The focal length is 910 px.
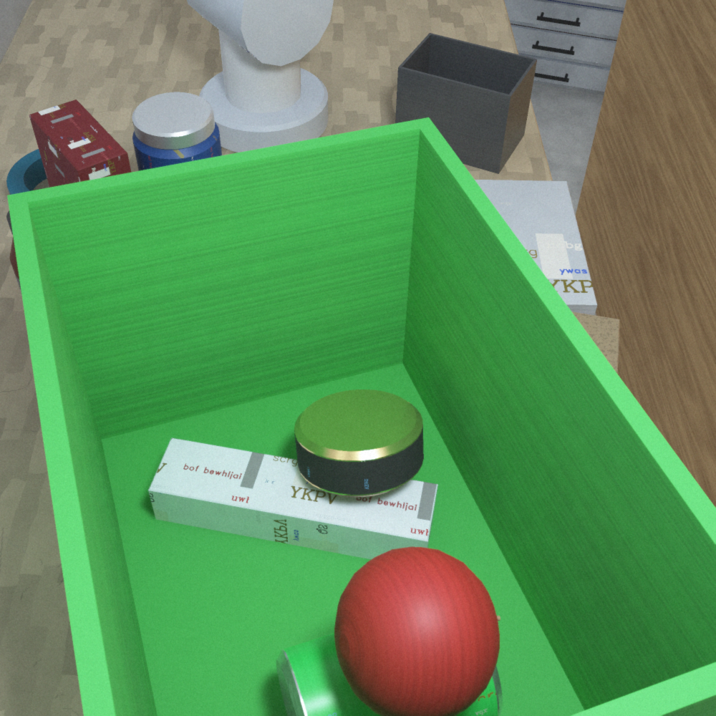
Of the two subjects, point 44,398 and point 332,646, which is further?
point 332,646

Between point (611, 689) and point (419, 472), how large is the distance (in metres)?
0.21

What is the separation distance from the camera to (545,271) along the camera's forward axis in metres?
0.71

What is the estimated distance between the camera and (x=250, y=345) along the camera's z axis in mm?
654

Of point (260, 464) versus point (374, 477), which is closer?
point (374, 477)

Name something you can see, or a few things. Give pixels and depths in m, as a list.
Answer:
- bin (465, 107): 0.876 m

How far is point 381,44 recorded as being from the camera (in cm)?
108.8

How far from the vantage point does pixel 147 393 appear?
65.3 centimetres

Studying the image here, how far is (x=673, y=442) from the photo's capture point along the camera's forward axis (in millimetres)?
1510

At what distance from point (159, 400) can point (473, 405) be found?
23.1 centimetres

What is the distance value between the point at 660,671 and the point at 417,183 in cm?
32.8

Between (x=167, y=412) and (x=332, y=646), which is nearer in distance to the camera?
(x=332, y=646)

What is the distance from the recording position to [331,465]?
56.7cm

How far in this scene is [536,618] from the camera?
1.895 feet

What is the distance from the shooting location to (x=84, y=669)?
32.7 centimetres

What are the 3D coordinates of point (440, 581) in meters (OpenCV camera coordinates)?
(0.038, 0.104, 0.422)

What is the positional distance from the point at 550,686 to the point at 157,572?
0.853 feet

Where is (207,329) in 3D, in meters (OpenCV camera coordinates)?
(-0.104, -0.020, 0.629)
